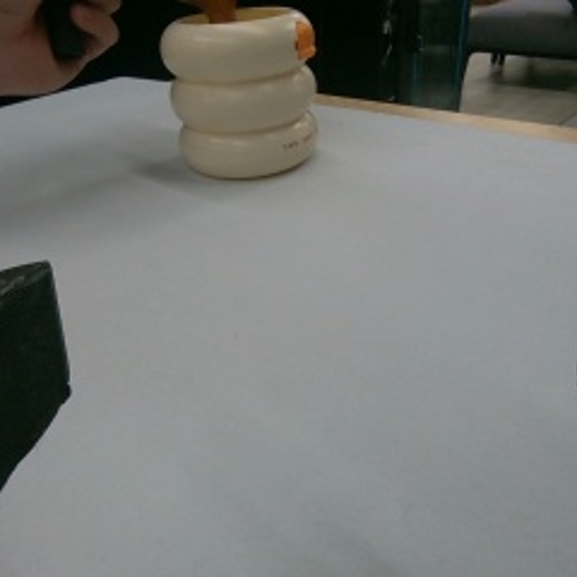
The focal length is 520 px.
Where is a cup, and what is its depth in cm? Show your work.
Position in the image: (244, 94)
Opposite edges: (171, 90), (316, 90)
Apparent size = 316 - 171 = 145 px
Physical size: about 9.7 cm
Distance from the camera = focal length * physical size / apparent size = 520 * 9.7 / 145 = 34.8 cm
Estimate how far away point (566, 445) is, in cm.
16.4
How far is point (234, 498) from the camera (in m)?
0.16
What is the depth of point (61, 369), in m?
0.09
